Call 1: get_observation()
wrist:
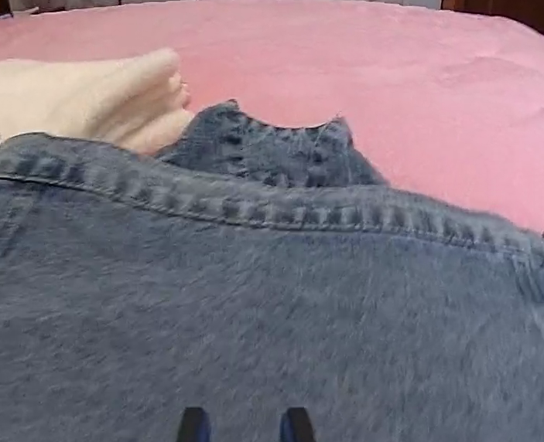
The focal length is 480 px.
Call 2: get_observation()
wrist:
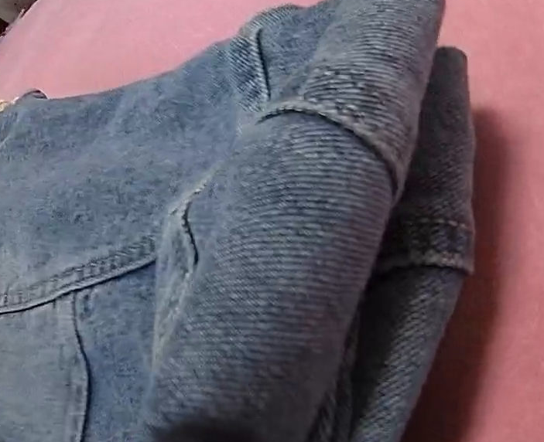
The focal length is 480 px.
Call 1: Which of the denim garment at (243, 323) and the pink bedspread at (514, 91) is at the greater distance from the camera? The pink bedspread lies farther out.
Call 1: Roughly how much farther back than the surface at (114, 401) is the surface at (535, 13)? The surface at (535, 13) is farther by 217.4 centimetres.
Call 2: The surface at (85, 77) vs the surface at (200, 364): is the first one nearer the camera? Nope.
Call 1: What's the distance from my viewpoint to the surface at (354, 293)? Around 22.8 centimetres.
